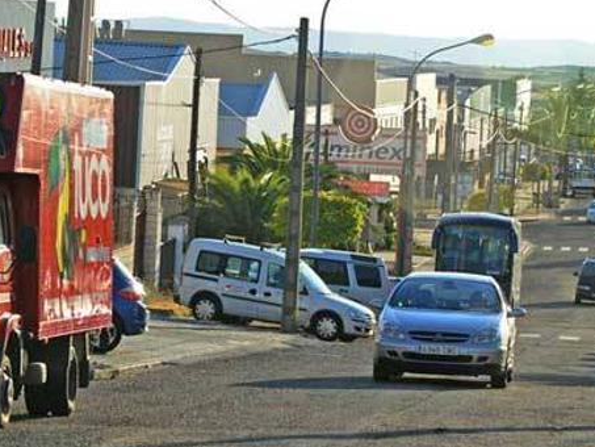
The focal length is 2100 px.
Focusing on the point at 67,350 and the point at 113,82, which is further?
the point at 113,82

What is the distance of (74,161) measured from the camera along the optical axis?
68.6 ft

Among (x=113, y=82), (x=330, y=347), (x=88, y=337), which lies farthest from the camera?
(x=113, y=82)

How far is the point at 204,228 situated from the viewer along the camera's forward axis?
62697mm

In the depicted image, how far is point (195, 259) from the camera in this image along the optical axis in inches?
1849

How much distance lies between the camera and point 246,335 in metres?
41.7

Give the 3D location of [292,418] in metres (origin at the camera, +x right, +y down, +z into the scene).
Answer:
(-0.05, 1.96, 21.14)

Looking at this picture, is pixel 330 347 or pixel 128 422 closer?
pixel 128 422

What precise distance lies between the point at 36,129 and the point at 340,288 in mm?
35565

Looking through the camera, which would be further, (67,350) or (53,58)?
(53,58)

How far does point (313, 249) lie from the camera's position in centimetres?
5576

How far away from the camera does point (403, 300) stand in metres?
29.0

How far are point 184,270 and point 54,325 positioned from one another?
2663cm

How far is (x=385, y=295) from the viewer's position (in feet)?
178

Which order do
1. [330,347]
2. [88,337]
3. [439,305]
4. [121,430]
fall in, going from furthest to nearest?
[330,347] > [439,305] > [88,337] > [121,430]

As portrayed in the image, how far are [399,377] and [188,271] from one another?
18.1 m

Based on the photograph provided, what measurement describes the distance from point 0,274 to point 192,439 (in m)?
2.27

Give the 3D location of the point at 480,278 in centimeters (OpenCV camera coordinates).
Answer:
(259, 77, 2995)

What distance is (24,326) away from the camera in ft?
64.7

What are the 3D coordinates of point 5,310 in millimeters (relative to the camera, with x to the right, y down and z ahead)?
(-2645, 793, 18998)

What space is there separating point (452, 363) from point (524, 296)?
165 feet

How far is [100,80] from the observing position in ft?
243

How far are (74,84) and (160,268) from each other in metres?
38.3
